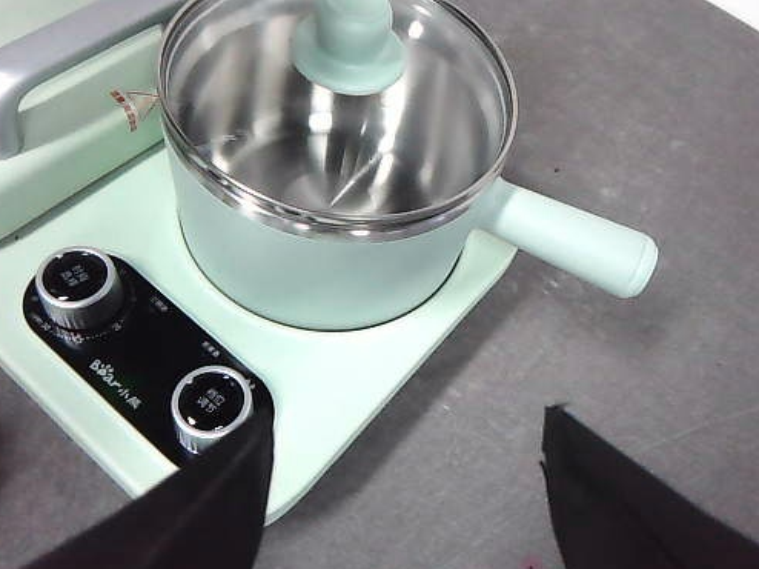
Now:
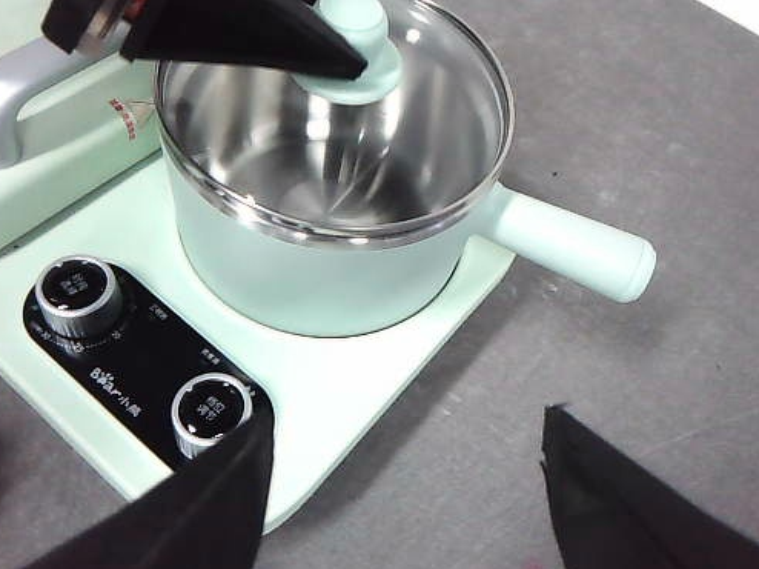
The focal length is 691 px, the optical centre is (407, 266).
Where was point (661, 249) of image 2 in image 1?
[663, 246]
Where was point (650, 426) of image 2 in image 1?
[650, 423]
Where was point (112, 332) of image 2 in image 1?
[113, 324]
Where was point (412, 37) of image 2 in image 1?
[416, 30]
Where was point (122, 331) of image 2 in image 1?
[122, 323]
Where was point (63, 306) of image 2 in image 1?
[63, 297]
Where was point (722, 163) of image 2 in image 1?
[724, 161]
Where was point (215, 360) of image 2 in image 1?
[216, 353]
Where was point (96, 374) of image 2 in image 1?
[95, 365]
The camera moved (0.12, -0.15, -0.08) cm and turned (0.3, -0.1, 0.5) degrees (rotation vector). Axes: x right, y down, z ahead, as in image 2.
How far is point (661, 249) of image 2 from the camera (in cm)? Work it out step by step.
Same point in image 1: (663, 246)
Lens distortion: small
Corrected for the turn = (663, 246) rotated by (-0.3, 0.1, -0.5) degrees = (664, 247)
Disparity in x = 664 - 661 = 3 px, too small to triangulate
Depth by eye ≈ 48.2 cm
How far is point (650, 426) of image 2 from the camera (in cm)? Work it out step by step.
Same point in image 1: (650, 423)
Lens distortion: small
Corrected for the turn = (650, 423) rotated by (-0.3, 0.1, -0.5) degrees = (653, 425)
Disparity in x = 653 - 650 = 3 px, too small to triangulate
Depth by eye ≈ 40.6 cm
